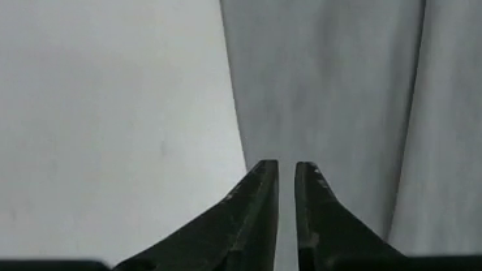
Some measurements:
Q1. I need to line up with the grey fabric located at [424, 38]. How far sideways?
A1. 8.9cm right

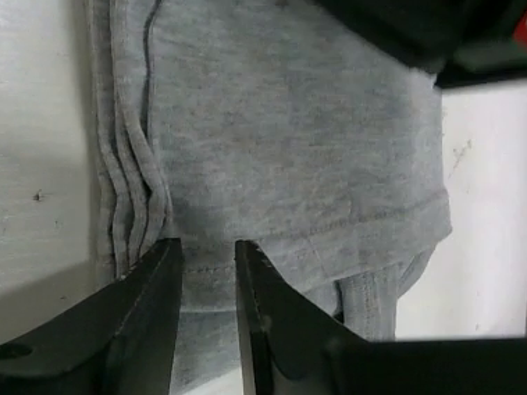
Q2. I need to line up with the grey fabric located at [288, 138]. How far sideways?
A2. 2.8cm right

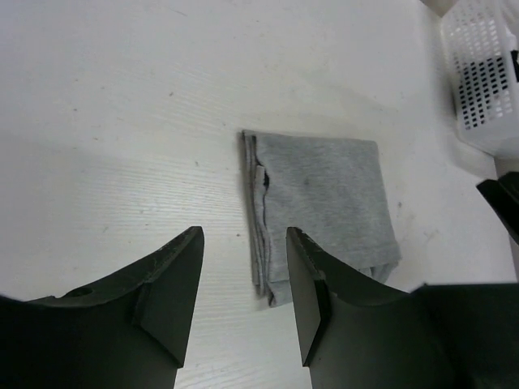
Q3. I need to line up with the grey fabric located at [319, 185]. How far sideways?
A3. 7.9cm right

